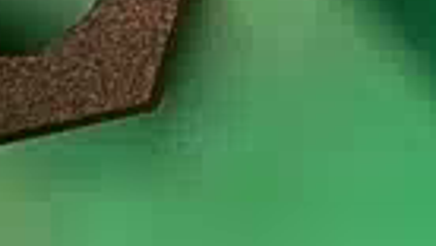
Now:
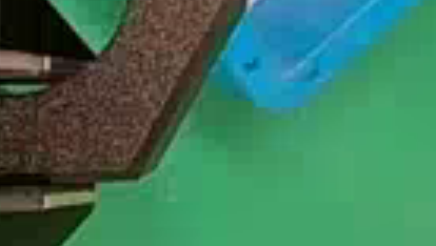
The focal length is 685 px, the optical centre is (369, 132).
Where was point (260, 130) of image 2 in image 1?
out of view
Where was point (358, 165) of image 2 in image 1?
out of view
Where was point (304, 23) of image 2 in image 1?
out of view
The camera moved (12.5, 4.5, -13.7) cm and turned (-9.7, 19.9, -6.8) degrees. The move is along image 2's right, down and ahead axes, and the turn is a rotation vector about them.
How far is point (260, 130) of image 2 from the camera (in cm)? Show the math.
In image 1: out of view, so can't triangulate
Estimated depth ≈ 46.2 cm
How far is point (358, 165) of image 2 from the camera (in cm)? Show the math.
In image 1: out of view, so can't triangulate
Estimated depth ≈ 51.5 cm
